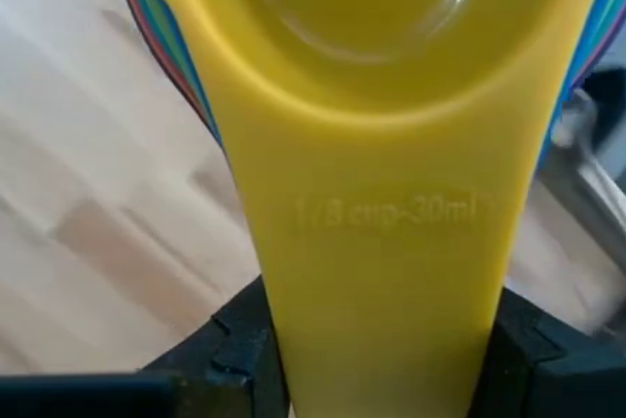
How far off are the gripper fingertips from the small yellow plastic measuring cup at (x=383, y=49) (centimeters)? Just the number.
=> 6.1
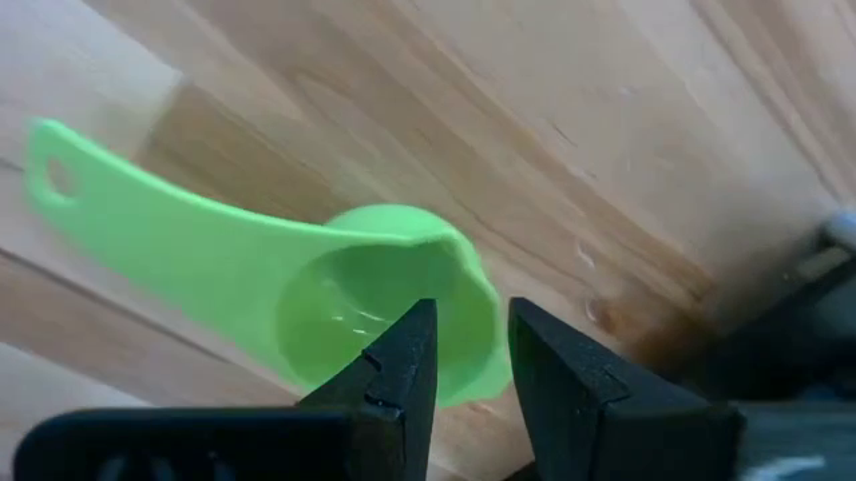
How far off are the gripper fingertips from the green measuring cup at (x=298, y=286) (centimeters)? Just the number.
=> 4.8
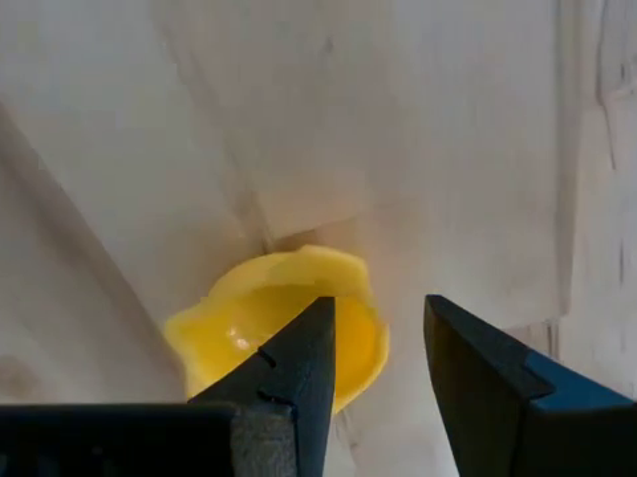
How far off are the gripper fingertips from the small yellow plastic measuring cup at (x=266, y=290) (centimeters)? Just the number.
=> 3.2
